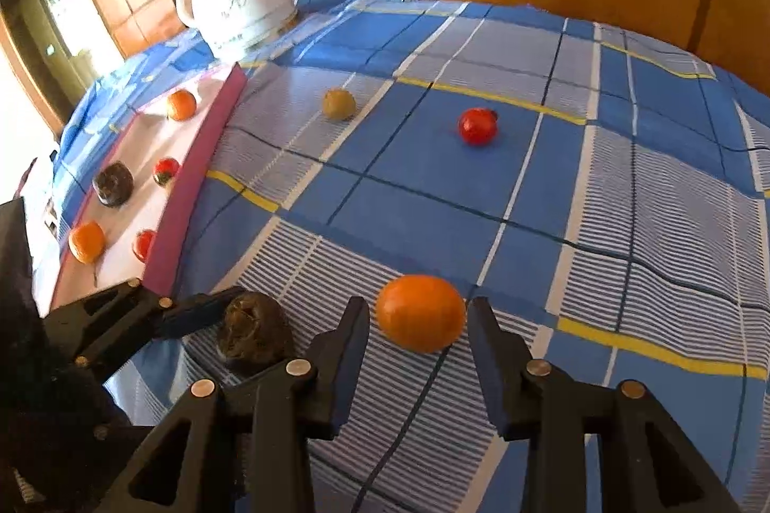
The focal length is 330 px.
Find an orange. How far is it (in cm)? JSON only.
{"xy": [421, 312], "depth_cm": 12.6}
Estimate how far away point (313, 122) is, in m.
0.251
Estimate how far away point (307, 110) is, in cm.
26.2
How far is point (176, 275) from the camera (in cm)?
17.7
